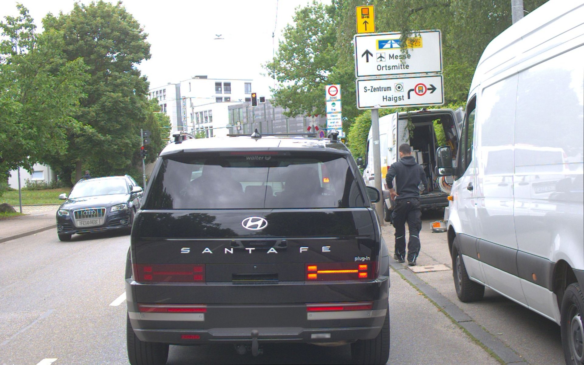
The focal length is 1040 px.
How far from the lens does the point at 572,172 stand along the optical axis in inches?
257

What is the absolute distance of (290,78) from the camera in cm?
6324

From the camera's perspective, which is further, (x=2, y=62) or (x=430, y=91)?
(x=2, y=62)

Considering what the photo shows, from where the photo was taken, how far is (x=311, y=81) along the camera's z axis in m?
67.5

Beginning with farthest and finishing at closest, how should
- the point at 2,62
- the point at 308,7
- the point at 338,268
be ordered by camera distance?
the point at 308,7 > the point at 2,62 > the point at 338,268

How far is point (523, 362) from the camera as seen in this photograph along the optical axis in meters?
7.76

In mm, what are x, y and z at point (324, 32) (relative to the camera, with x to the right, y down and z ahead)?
(2117, -8937, 64104)

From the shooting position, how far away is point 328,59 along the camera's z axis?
212 feet

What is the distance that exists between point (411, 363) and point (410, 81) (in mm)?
16442

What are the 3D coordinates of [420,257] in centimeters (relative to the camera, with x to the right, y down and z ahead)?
(186, 112, 1489)

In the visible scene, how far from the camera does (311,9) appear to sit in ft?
208

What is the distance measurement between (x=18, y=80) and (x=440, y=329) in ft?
101

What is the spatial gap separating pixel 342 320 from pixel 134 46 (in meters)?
55.4

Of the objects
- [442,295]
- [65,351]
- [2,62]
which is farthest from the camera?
[2,62]

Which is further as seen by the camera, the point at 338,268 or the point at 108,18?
the point at 108,18

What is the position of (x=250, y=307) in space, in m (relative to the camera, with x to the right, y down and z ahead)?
(-0.25, 0.82, 6.71)

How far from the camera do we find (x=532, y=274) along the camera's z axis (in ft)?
26.4

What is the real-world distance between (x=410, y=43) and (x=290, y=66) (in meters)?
39.4

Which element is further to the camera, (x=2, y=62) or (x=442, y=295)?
(x=2, y=62)

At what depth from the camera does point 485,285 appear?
9841 mm

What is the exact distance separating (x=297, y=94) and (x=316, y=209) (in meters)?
58.3

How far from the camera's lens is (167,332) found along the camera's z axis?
6.73m

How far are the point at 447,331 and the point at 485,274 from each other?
2.16 ft
